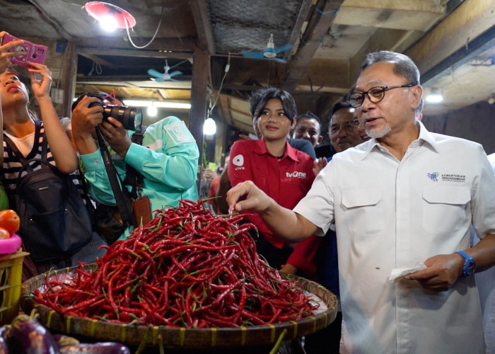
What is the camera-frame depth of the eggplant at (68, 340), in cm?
101.5
